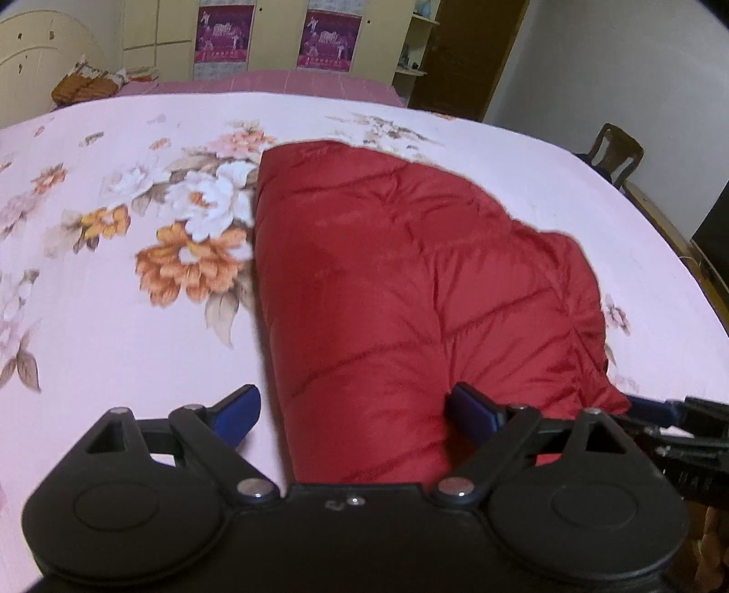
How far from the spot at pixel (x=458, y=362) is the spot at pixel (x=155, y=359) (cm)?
18.0 cm.
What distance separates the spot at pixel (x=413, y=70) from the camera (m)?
2.336 m.
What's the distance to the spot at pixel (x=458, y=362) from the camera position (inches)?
6.2 in.
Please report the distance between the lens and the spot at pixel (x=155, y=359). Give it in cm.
18.4 cm.
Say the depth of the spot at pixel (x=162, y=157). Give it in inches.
13.7 in.
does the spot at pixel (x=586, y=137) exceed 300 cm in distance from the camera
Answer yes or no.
No.
